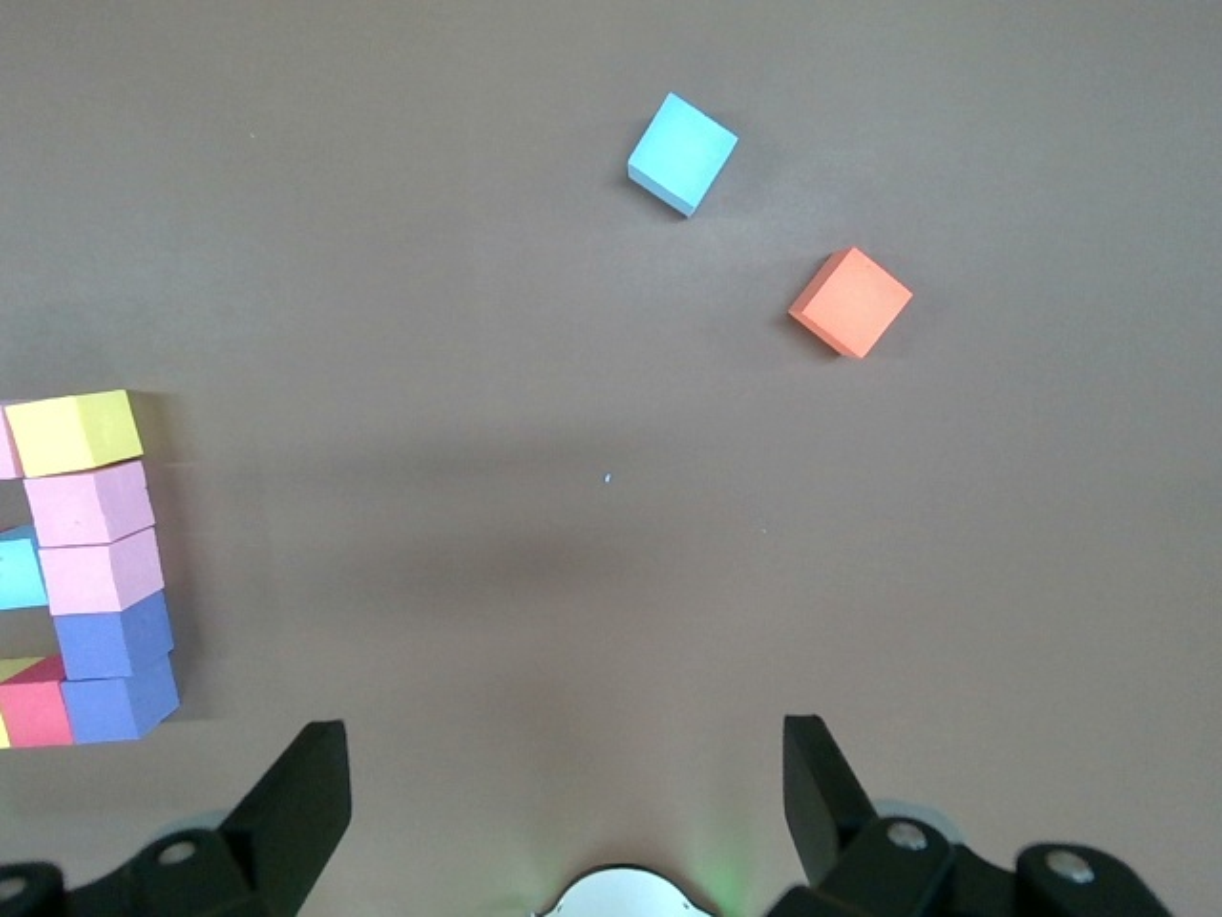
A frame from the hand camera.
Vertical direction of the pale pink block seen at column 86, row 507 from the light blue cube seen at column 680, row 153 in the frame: down
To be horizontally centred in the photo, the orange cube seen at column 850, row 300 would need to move left.
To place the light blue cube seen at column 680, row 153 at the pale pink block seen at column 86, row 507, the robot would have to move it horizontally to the left in the image.
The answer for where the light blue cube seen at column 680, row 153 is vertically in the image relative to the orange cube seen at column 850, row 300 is up.
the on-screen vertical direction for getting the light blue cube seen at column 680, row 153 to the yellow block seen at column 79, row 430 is down
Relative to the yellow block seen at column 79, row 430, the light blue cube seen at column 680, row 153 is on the right in the image.
